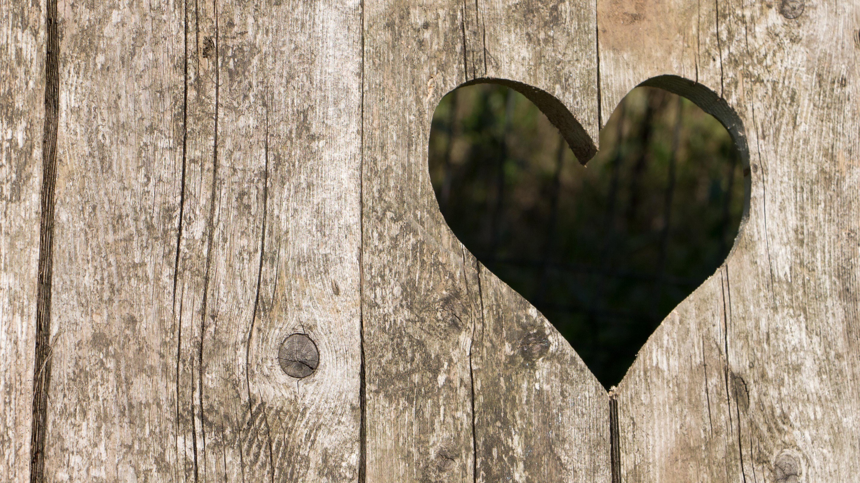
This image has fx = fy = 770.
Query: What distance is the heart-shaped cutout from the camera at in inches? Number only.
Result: 14.7
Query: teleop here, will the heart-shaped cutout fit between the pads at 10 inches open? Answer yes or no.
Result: Yes
